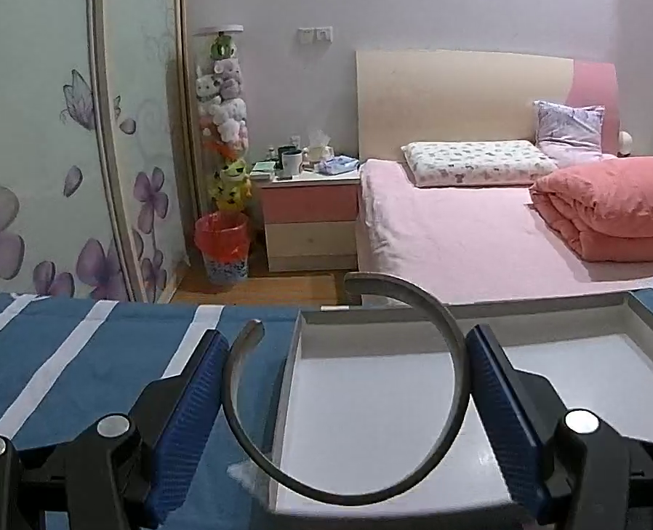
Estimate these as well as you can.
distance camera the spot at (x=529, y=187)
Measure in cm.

Approximately 171.4 centimeters.

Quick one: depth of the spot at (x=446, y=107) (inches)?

Close to 80.4 inches.

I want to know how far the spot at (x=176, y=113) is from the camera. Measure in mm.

2003 millimeters.

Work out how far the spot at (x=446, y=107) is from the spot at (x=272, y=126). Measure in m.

Just about 0.872 meters.

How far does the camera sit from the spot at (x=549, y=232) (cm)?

That's 133.8 centimeters.

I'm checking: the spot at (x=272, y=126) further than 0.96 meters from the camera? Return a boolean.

true

